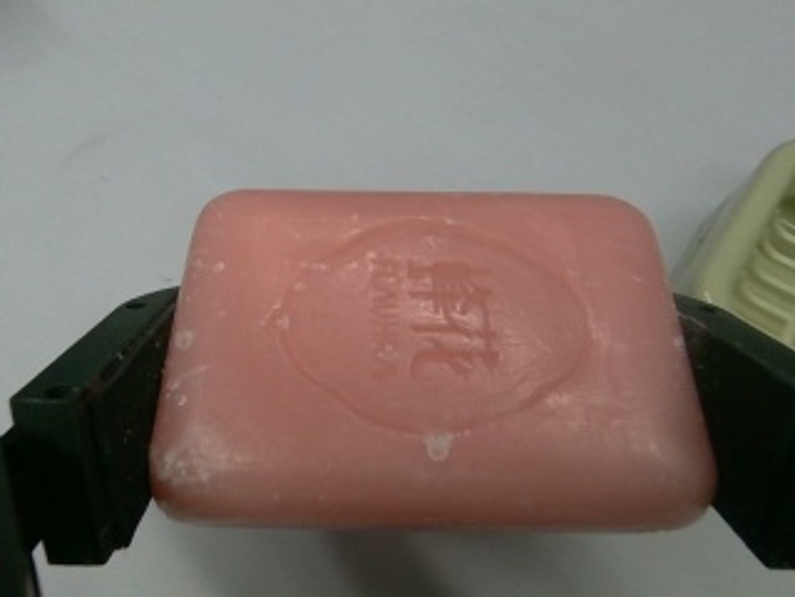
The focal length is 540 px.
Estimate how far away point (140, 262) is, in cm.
16.6
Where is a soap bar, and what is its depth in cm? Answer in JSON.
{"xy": [428, 376], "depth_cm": 7.1}
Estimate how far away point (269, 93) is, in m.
0.206
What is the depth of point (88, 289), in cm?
16.1
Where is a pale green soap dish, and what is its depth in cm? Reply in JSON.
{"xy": [791, 254], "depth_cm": 14.4}
